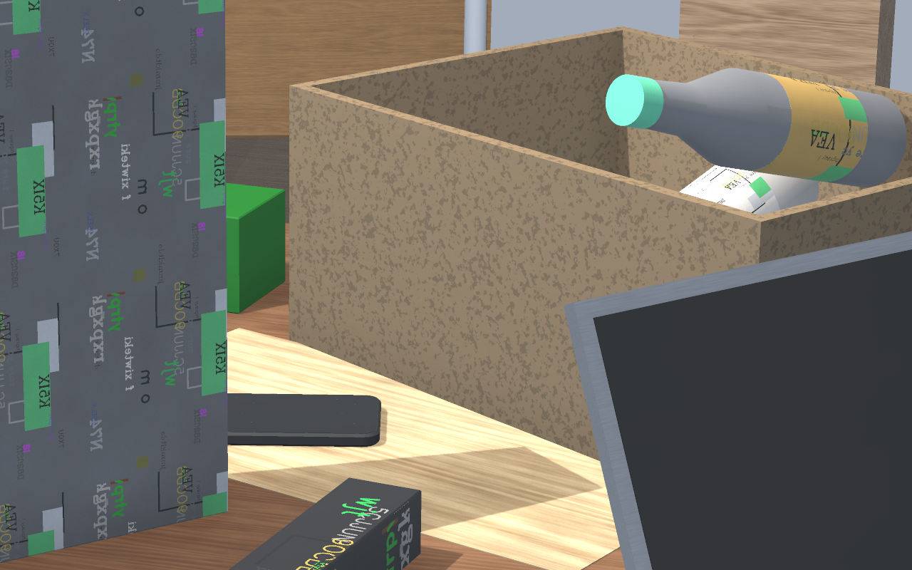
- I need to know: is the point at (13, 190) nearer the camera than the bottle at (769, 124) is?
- yes
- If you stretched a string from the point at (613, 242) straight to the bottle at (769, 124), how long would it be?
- 0.15 m
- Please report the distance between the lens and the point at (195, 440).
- 1.49 m
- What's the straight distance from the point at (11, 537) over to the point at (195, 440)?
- 0.11 m
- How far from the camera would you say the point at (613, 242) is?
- 1.56 m
